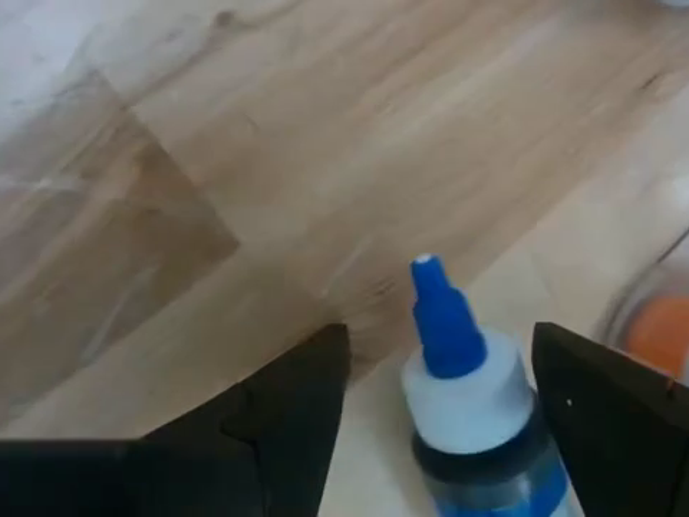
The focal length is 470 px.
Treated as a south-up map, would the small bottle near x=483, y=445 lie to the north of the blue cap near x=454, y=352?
Yes

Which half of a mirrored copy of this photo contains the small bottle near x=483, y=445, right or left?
Left

